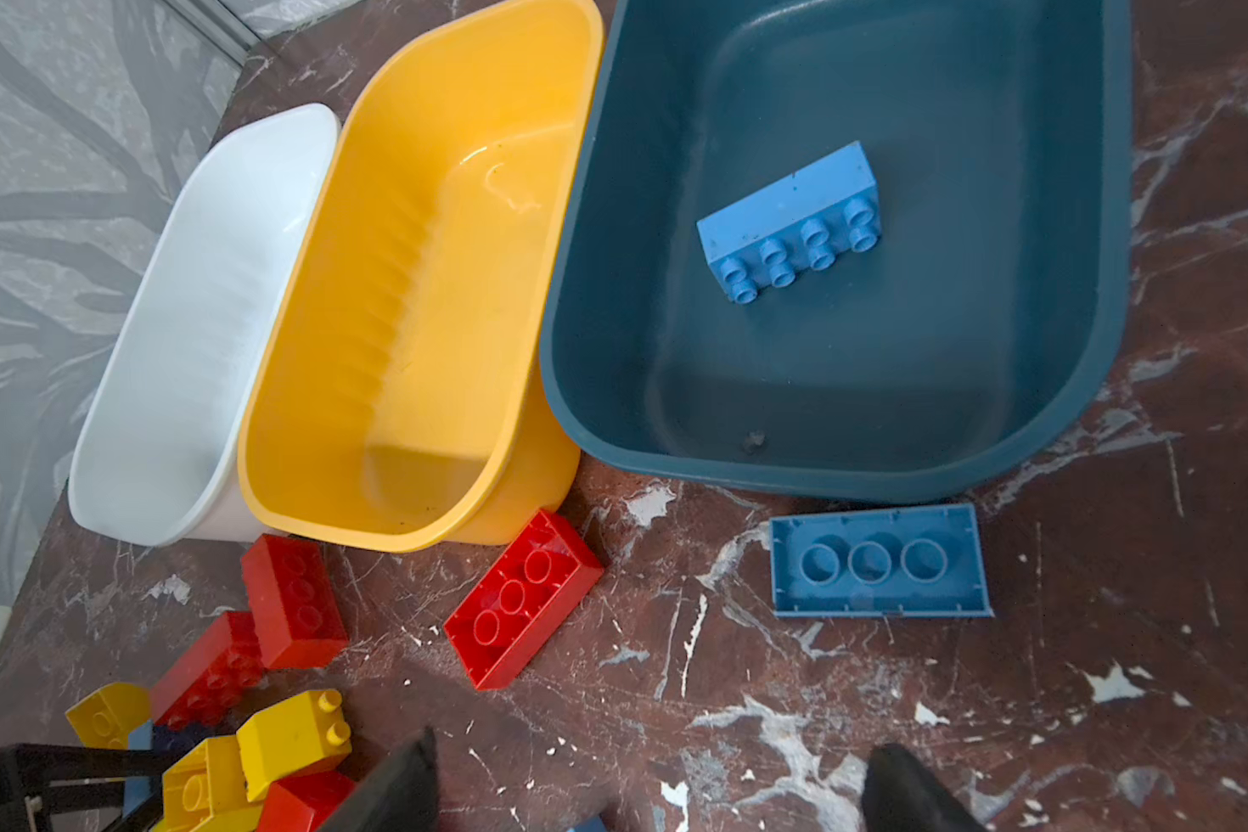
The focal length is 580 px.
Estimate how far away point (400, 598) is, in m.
0.29
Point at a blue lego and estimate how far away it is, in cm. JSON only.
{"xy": [892, 561], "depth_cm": 18.7}
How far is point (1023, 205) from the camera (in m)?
0.20
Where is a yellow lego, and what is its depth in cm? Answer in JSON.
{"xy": [298, 735], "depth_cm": 25.9}
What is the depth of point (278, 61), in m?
0.54
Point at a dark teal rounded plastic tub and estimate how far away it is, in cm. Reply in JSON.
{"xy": [892, 378], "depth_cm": 20.8}
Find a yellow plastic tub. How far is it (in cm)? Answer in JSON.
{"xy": [405, 445], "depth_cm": 31.1}
